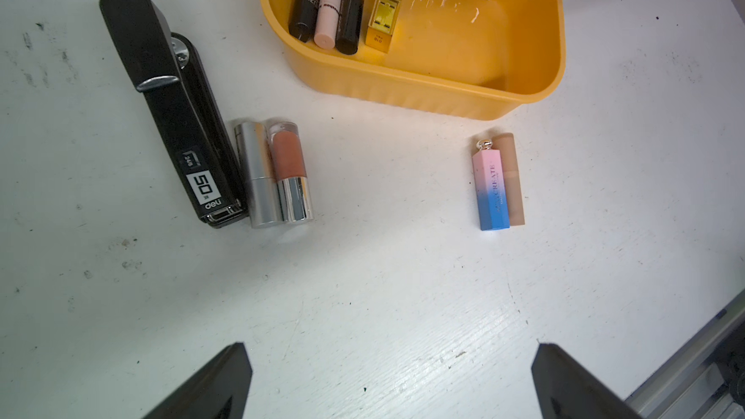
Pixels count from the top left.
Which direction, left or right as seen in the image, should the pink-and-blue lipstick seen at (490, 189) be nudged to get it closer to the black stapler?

left

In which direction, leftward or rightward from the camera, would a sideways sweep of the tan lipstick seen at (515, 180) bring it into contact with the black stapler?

leftward

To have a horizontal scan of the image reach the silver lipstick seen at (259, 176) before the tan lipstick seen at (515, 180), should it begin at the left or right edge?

left

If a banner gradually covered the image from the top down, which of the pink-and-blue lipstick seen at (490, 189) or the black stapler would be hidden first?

the black stapler

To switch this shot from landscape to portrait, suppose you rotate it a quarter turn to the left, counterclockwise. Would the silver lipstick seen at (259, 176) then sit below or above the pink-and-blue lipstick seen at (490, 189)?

below

